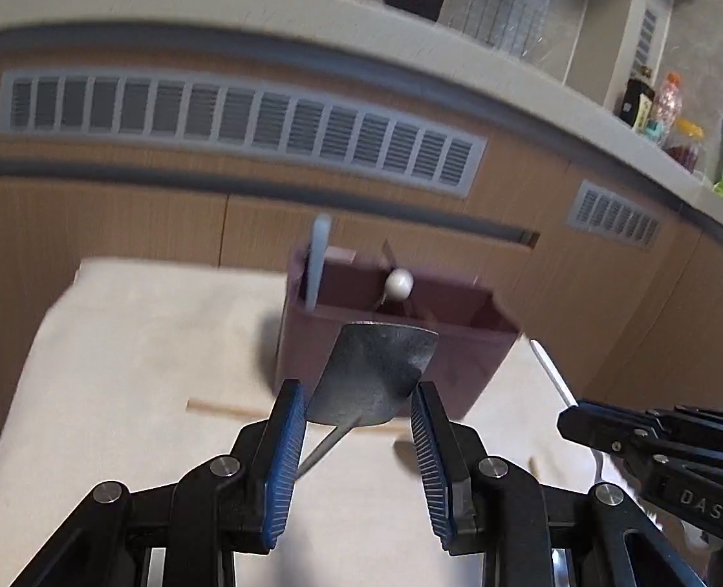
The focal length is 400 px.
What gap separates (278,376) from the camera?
303 millimetres

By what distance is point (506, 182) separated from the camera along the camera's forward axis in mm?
491

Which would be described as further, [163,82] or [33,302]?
[33,302]

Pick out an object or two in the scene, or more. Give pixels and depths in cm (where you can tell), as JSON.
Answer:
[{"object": "wooden chopstick", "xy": [226, 408], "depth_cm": 29.0}, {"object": "maroon utensil box", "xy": [459, 359], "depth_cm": 29.8}, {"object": "cloth-covered tabletop", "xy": [149, 340], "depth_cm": 32.1}, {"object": "metal spatula", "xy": [372, 375]}]

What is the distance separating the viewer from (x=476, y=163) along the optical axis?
46.5cm

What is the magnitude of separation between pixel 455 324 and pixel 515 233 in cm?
25.6

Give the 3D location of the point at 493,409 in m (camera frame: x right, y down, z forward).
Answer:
(0.131, 0.116, 0.369)

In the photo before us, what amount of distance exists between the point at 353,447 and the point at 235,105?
342 mm

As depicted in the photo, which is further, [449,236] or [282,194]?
[449,236]

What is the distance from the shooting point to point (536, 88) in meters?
0.400

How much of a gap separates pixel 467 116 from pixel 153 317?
0.411 meters

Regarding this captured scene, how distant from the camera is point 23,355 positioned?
441 mm

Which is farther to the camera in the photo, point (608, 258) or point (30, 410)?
point (608, 258)

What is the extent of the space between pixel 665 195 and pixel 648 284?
0.213 metres

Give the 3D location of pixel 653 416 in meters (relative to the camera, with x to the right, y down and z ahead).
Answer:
(0.156, 0.066, 0.163)

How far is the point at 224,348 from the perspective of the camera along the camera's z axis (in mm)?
346

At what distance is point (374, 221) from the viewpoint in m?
0.478

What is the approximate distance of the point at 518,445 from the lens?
33.2 centimetres
